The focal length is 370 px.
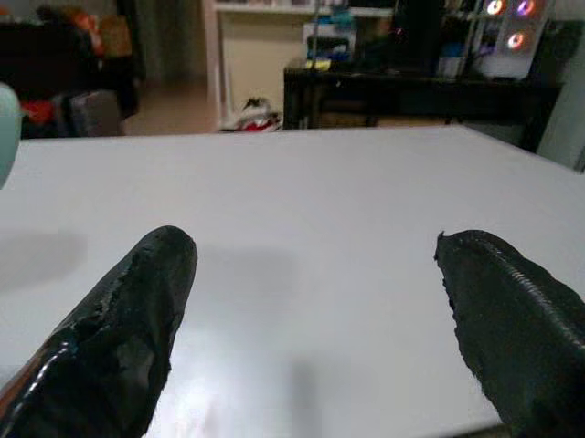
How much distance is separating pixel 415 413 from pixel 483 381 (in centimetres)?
16.4

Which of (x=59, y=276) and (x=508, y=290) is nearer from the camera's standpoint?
(x=508, y=290)

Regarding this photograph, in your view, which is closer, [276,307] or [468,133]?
[276,307]

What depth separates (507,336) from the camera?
0.237ft

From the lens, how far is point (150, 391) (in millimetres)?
71

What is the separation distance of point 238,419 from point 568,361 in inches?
7.75

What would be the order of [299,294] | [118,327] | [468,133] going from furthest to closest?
1. [468,133]
2. [299,294]
3. [118,327]

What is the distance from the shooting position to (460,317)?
91 mm

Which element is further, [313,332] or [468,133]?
[468,133]

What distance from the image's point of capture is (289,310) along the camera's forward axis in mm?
300

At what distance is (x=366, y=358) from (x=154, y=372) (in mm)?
213

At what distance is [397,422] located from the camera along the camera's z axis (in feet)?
0.709

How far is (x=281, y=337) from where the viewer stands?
274 millimetres

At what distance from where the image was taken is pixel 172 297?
81 millimetres

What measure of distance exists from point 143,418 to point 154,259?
0.031m

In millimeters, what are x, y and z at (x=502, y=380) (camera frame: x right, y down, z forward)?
(43, 34, 75)

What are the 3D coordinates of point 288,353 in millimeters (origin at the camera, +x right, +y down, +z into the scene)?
(-1, 97, 261)

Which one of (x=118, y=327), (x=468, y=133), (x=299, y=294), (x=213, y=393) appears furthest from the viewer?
(x=468, y=133)

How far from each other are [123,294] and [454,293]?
0.076 metres

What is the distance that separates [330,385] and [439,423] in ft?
0.218

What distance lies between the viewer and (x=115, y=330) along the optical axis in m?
0.063

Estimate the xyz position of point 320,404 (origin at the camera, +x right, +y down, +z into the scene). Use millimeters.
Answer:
(19, 116, 226)

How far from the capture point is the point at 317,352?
0.262m
